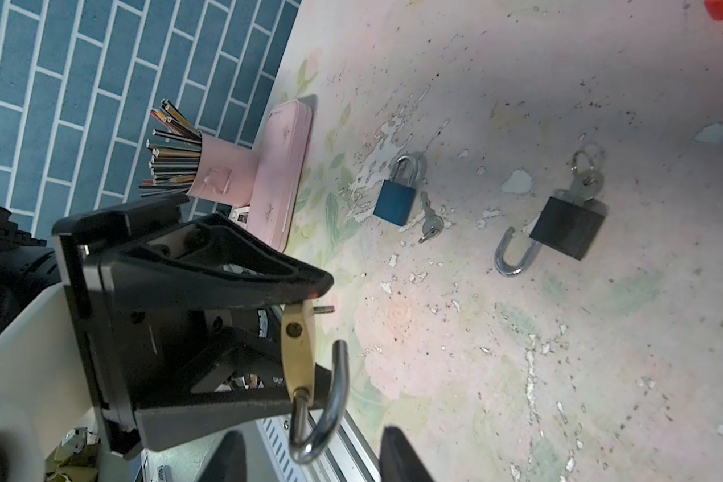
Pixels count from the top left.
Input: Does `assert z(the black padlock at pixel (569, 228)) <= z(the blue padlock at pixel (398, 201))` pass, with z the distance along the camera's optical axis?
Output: Yes.
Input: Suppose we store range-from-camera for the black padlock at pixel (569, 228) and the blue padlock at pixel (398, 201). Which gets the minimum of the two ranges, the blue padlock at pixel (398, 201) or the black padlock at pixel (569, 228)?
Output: The black padlock.
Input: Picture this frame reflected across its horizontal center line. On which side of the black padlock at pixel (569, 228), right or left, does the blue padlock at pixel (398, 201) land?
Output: Left.
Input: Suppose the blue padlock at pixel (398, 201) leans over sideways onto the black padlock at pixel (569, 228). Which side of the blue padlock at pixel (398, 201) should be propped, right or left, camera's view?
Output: Right.
